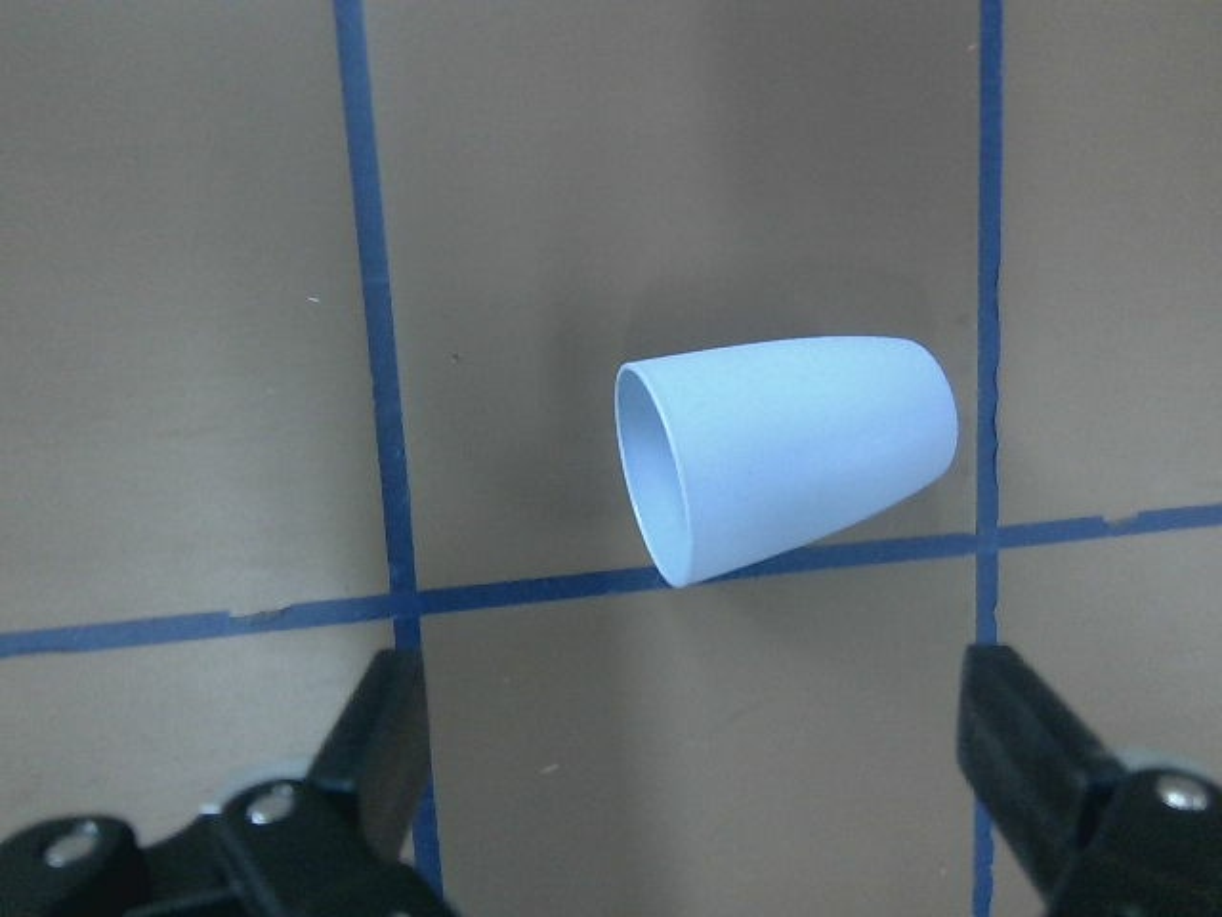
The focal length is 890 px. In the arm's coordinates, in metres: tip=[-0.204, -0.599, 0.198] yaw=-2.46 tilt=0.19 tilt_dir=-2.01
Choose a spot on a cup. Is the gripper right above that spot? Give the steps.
Cup: at (757, 447)
Spot straight below the gripper: (585, 495)
Gap right in the image ≈ 0.048 m
Gap up in the image ≈ 0.026 m
Image right, in the arm's axes = (cos(yaw), sin(yaw)) = (cos(-2.46), sin(-2.46)) = (-0.777, -0.630)
Image up, in the arm's axes = (-sin(yaw), cos(yaw)) = (0.630, -0.777)
Move = gap right × image right + gap up × image up = 0.048 × (-0.777, -0.630) + 0.026 × (0.630, -0.777) = (-0.021, -0.050) m
New position = tip + move = (-0.204, -0.599) + (-0.021, -0.050) = (-0.225, -0.649) m
Distance to move = √((-0.021)² + (-0.050)²) = 0.054 m
Lined up (within 0.02 m)? 0.054 ≥ 0.02, so no
